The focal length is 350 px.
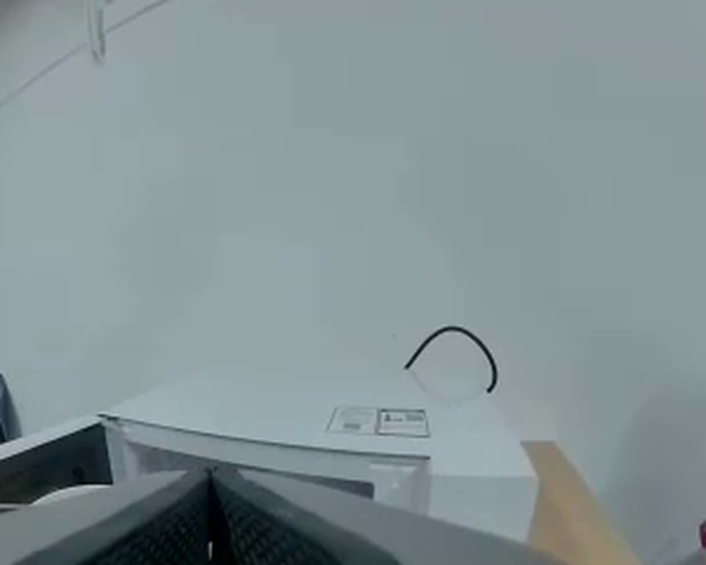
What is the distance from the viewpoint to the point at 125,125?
86.5cm

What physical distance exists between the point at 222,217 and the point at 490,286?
648 mm

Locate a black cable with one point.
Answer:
(453,328)

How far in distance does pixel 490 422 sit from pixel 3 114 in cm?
185.0

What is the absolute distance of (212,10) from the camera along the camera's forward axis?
2.741 feet

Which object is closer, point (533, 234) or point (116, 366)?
point (533, 234)

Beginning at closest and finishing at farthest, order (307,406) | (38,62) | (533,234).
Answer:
(307,406) < (533,234) < (38,62)

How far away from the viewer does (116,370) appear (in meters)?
0.894

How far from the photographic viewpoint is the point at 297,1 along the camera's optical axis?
81.6 cm

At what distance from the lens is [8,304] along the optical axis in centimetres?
93.2

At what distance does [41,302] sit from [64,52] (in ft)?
3.188

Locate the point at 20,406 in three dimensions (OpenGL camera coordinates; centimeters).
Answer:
(-128.1, -52.3, -94.6)

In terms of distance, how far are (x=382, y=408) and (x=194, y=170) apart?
0.784m

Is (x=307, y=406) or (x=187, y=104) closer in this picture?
(x=307, y=406)

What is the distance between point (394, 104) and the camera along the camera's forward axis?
31.88 inches

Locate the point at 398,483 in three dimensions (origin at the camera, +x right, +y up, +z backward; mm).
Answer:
(45, -159, -275)

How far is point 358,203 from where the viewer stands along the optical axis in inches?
32.39

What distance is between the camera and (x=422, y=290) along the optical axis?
819 millimetres
